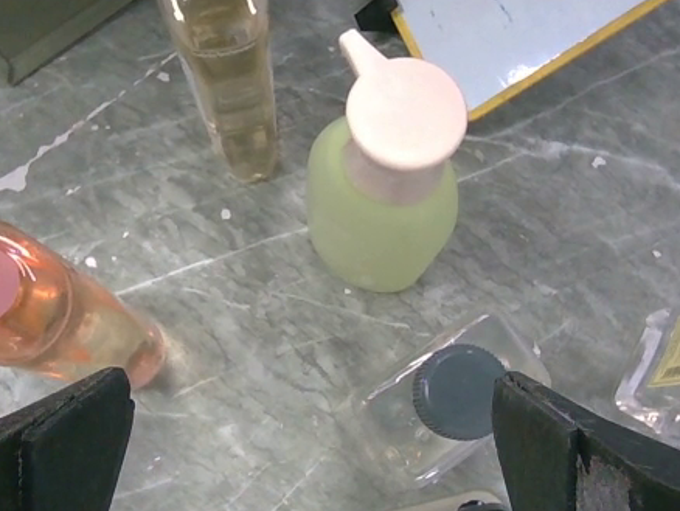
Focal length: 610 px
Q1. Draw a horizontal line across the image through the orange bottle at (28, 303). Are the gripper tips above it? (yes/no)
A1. No.

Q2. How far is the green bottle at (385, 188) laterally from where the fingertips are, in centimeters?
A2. Looks like 2.4 centimeters to the right.

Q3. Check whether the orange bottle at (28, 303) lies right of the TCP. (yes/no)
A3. No

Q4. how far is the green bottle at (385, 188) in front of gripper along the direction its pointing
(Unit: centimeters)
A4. Roughly 12.1 centimeters ahead of the tips.

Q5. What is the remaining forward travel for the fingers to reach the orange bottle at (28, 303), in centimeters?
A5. That'd be 6.2 centimeters.

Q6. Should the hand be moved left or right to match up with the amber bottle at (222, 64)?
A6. Hmm, left.

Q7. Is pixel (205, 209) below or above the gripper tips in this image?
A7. In the image, pixel (205, 209) is above the gripper tips.

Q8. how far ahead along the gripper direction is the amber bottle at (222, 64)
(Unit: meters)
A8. I'd say 0.189 meters.

